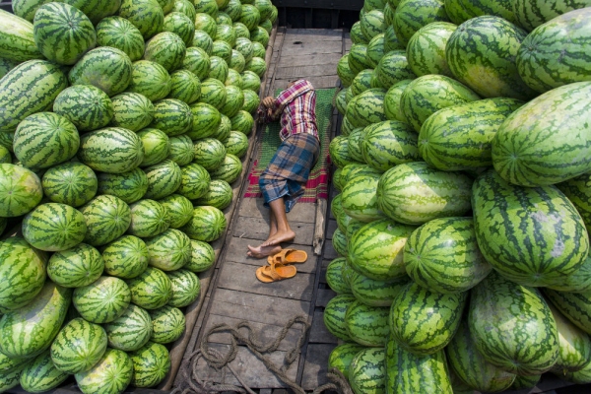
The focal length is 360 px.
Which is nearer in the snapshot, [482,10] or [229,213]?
[482,10]

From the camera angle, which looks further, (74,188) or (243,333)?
(243,333)

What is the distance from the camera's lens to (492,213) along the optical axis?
1407 millimetres

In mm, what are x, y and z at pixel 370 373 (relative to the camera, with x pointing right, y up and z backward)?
(406, -953, -1961)

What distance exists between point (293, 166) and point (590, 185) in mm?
2932

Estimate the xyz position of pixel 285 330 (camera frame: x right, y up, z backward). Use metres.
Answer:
(-0.08, -1.06, -2.88)

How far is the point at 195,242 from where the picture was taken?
3.34 metres

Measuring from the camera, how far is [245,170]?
433cm

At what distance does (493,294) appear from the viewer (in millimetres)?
1556

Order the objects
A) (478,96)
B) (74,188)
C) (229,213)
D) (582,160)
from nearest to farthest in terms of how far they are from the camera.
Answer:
(582,160) < (478,96) < (74,188) < (229,213)

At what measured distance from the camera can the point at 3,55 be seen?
2.50m

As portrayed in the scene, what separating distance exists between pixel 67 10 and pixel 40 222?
1402 mm

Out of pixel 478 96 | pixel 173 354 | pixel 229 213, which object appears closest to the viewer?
pixel 478 96

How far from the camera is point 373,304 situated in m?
2.06

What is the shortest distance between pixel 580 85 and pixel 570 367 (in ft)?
4.07

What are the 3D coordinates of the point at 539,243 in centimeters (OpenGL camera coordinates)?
(87, -17, -129)

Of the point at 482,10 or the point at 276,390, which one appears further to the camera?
the point at 276,390

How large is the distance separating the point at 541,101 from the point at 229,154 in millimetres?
3200

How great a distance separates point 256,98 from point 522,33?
3.51m

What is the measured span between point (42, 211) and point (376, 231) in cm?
196

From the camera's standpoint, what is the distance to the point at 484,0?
6.13 feet

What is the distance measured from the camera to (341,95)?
388cm

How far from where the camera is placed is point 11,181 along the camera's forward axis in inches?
82.0
